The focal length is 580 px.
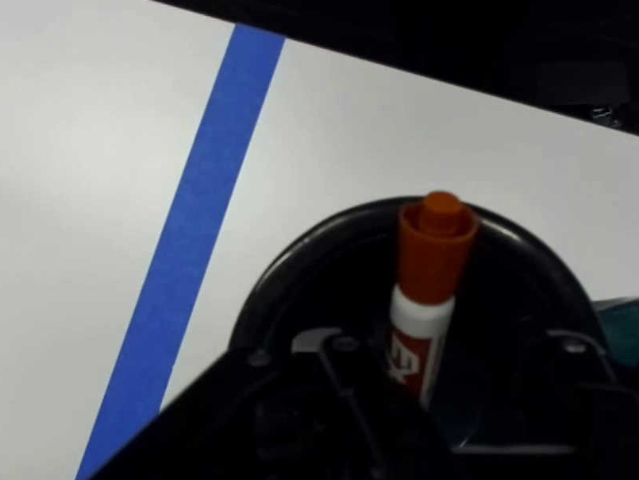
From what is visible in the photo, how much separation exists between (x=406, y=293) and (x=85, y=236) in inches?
6.26

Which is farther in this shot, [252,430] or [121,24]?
[121,24]

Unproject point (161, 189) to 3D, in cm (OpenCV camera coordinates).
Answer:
(-6.9, -2.2, 25.5)

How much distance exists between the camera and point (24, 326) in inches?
9.76

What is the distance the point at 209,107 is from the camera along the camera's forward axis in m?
0.260

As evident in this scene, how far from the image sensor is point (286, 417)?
0.382 ft

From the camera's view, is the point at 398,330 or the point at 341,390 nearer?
the point at 341,390

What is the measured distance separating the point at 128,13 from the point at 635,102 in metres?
1.044

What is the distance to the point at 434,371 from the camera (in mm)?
172

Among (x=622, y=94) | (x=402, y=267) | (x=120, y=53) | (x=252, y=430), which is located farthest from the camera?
(x=622, y=94)

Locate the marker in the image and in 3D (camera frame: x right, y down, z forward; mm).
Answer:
[429, 270], at (27, 8, 145)

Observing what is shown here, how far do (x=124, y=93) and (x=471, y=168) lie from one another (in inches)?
6.19

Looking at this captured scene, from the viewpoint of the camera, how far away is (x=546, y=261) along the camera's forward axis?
155mm

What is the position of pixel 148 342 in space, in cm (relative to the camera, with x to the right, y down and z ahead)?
(-7.2, 4.4, 24.5)

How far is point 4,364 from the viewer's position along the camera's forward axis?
0.246 metres

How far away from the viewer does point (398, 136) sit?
0.255 metres

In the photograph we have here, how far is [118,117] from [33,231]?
0.062 m

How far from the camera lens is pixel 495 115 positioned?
10.06 inches
